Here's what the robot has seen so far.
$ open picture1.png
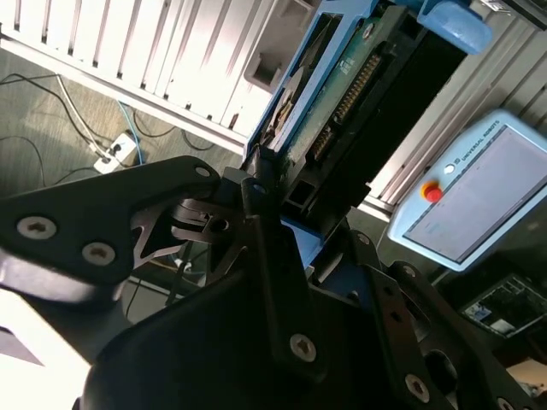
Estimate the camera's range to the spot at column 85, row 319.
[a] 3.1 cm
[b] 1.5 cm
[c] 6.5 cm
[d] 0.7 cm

c

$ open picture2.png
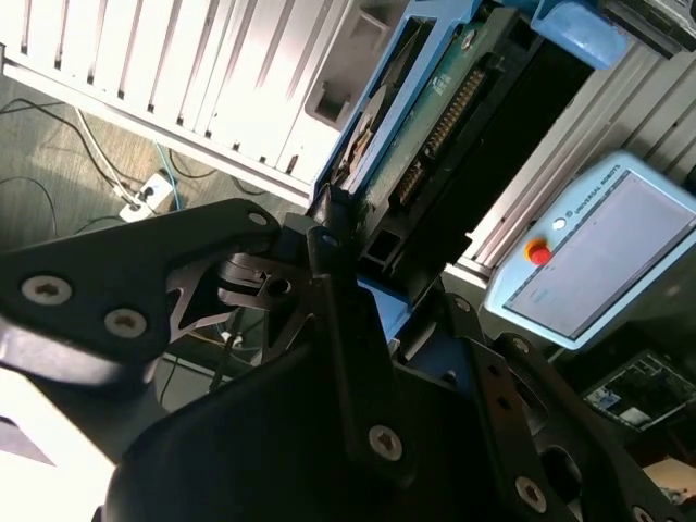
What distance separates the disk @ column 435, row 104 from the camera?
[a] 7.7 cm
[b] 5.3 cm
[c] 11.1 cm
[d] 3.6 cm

c

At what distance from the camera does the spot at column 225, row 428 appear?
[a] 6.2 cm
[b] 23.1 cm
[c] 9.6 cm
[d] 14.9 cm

a

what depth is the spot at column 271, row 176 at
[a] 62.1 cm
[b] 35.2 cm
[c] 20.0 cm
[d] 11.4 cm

a

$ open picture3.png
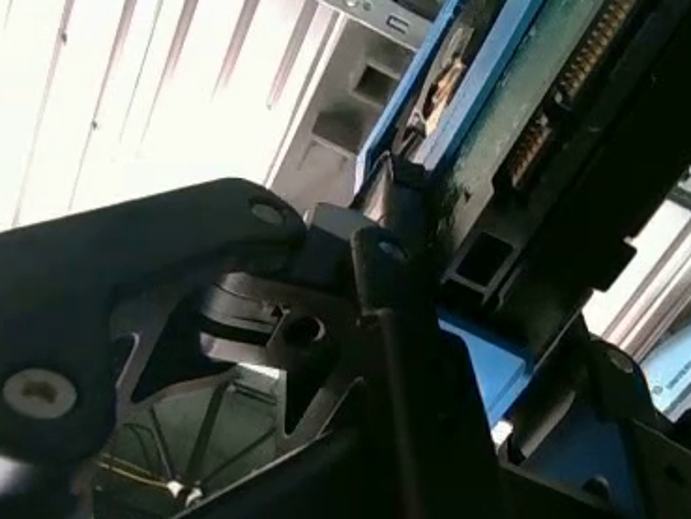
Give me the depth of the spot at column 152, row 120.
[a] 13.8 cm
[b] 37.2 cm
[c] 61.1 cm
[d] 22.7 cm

c

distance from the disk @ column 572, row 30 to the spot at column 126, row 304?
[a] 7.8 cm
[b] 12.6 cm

a

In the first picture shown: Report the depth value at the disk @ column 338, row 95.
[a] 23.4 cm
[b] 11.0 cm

b

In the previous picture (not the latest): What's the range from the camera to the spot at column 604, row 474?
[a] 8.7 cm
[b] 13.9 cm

a

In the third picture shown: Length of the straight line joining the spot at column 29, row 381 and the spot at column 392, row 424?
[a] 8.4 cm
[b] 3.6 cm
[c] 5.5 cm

b

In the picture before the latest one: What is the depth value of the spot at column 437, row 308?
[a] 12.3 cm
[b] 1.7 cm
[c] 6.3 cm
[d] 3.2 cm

a

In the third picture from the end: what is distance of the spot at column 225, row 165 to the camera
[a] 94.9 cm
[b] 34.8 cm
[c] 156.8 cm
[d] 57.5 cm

c

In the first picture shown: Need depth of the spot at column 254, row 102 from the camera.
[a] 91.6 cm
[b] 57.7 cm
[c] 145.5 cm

b

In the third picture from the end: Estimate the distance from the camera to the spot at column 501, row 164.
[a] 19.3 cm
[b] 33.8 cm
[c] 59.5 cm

c

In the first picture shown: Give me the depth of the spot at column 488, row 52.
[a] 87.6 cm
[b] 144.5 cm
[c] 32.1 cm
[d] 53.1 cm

d

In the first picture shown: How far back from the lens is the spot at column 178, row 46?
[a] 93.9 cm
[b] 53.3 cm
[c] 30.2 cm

b

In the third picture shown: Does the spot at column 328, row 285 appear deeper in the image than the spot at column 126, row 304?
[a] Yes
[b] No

a

